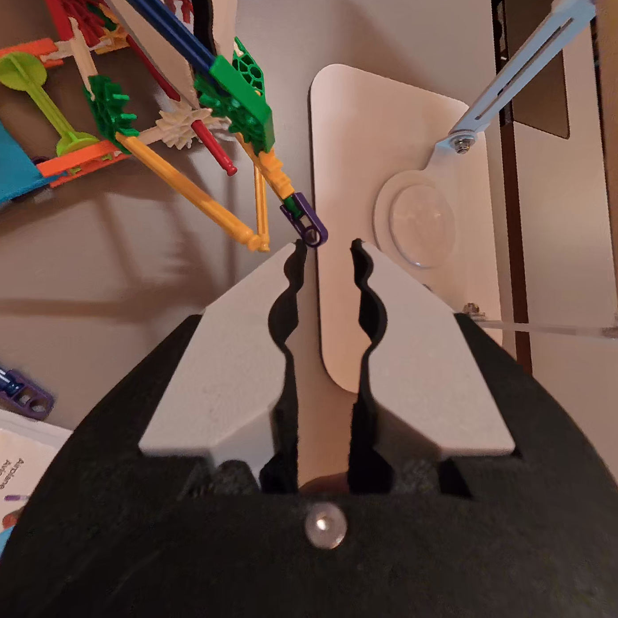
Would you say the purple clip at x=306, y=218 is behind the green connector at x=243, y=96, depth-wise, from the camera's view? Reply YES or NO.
YES
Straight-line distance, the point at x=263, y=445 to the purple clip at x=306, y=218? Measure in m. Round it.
0.10 metres
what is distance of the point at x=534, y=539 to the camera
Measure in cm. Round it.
5 centimetres
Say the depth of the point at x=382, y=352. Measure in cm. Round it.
8 centimetres
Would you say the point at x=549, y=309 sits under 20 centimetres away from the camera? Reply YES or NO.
NO
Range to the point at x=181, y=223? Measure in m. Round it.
0.20 metres
